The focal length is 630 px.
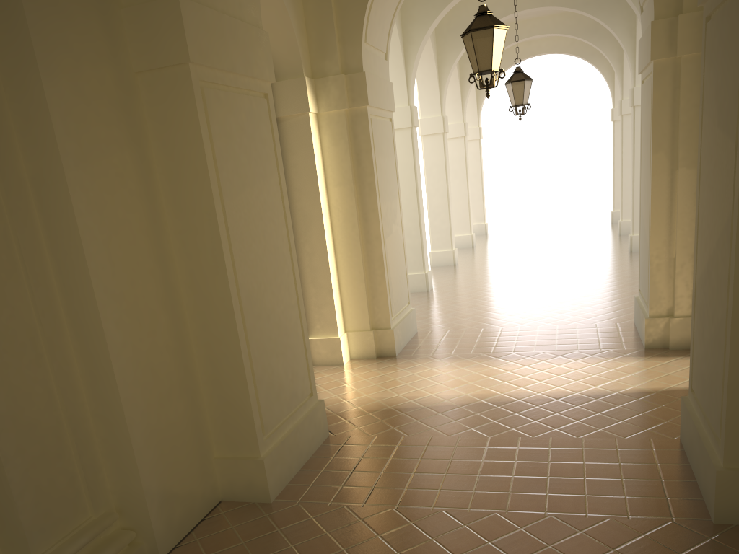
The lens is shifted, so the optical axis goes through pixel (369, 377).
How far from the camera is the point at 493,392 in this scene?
25.1 feet

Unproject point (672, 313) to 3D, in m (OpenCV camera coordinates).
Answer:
(4.02, -0.86, 8.40)

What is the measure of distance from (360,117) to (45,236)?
5609mm

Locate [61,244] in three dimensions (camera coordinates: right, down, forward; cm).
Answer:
(-205, -89, 421)

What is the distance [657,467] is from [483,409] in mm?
2135

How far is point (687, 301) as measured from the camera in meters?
8.21

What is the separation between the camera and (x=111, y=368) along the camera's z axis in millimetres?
4430

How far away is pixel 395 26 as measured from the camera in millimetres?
12609

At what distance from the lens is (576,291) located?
1272 centimetres

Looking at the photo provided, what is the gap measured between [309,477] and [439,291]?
29.9 ft

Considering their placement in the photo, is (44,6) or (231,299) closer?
(44,6)

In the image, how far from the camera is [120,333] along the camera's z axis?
14.8 feet

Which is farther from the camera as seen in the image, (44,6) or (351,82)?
(351,82)

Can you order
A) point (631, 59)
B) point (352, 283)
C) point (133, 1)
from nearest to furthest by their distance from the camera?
1. point (133, 1)
2. point (352, 283)
3. point (631, 59)

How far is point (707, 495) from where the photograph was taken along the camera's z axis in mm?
4704

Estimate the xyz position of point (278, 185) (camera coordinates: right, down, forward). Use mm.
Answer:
(-861, -1819, 5962)

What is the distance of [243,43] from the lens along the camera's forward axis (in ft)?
17.4

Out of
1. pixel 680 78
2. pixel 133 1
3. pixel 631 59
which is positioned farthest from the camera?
pixel 631 59

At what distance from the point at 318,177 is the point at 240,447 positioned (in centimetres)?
472

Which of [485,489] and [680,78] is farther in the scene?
[680,78]

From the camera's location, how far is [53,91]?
396cm

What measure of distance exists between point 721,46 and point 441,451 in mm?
3911

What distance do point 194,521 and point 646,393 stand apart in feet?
16.3
